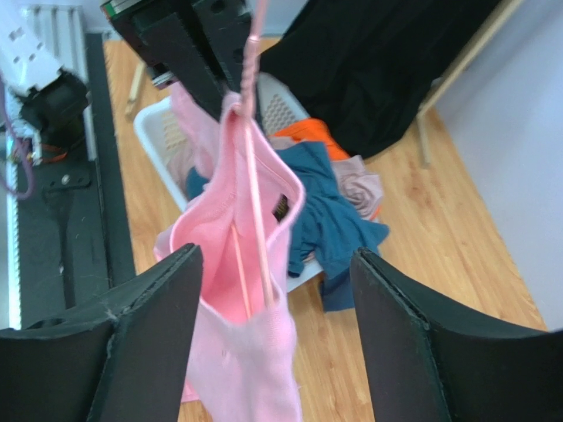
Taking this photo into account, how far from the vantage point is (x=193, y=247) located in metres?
0.140

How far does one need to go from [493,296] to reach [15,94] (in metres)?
0.851

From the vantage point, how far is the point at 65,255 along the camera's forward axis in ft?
1.828

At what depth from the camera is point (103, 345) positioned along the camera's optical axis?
0.066 metres

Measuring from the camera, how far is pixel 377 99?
733 mm

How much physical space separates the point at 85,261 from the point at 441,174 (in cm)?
70.0

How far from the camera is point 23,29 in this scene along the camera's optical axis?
17.94 inches

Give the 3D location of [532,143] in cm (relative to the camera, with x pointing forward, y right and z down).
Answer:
(68.9, 45.9, -12.4)

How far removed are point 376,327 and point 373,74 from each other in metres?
0.698

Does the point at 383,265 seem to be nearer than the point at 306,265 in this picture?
Yes

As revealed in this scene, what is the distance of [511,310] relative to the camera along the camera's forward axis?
2.339 ft

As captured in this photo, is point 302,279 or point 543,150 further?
point 543,150

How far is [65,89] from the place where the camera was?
52.0cm

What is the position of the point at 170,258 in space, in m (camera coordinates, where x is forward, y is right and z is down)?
(0.126, -0.037, 0.016)

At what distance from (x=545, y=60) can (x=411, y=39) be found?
0.226 meters

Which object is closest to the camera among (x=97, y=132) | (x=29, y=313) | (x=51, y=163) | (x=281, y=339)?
(x=281, y=339)

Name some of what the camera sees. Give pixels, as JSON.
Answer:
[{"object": "hanger", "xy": [256, 176]}, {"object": "shirt", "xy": [251, 361]}]

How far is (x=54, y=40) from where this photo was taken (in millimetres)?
710
